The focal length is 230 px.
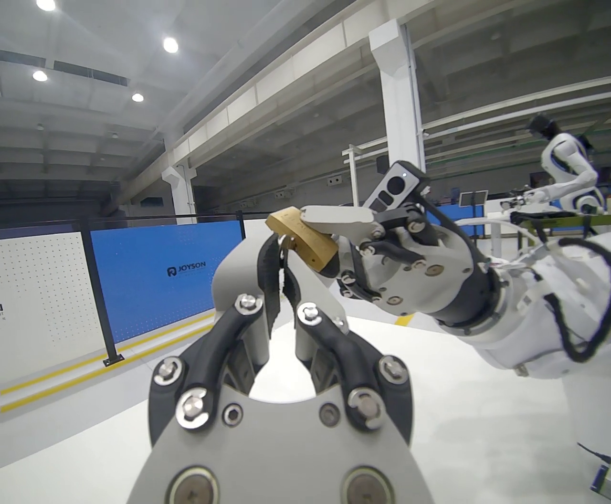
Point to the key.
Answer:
(285, 246)

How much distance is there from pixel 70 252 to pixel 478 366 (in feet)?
7.393

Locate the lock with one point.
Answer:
(301, 236)

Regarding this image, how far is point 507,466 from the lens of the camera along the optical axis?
0.228 m

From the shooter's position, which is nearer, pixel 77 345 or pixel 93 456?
pixel 93 456

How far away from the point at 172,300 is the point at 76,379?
0.865m

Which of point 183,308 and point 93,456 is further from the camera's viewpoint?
point 183,308

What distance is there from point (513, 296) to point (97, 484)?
0.533m

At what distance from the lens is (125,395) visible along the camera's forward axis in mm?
1329

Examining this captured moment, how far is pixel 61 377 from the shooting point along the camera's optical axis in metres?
1.476

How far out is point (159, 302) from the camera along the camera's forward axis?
202.4 cm

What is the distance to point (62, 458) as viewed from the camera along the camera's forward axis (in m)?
0.291

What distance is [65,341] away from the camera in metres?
1.530

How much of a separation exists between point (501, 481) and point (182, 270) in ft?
7.675

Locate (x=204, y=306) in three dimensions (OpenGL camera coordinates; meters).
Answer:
(-0.874, -0.531, -2.354)

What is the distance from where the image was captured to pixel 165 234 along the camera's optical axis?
6.798ft

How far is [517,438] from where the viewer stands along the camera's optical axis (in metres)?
0.259

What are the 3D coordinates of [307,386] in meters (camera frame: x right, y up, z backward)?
(0.034, -0.245, -0.420)

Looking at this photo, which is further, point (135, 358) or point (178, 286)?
point (178, 286)
